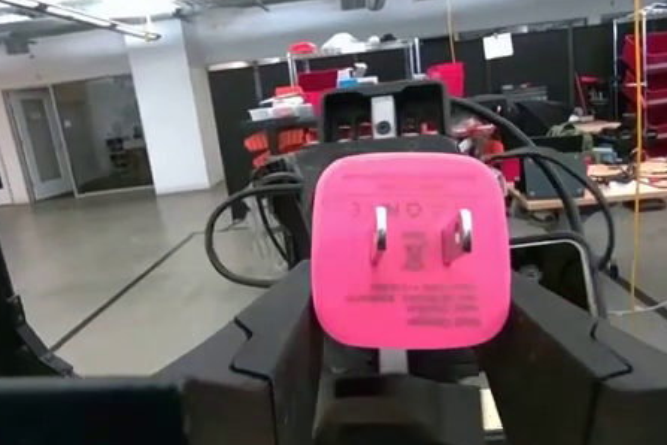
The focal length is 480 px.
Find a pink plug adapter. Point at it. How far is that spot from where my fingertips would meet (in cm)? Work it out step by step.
Where the fingertips would meet: at (395, 278), depth: about 10.9 cm
Pink plug adapter: at (409, 218), depth: about 8.5 cm
Forward = object depth - fingertip depth = 8.5 - 10.9 = -2.4 cm
Right of the fingertips: about 0.0 cm
Down from the fingertips: about -1.5 cm
Distance = sqrt(forward^2 + right^2 + down^2) = sqrt((-2.4)^2 + 0.0^2 + (-1.5)^2) = 2.8 cm
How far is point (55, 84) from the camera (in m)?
5.527
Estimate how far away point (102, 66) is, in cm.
549.7
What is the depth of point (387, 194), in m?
0.086
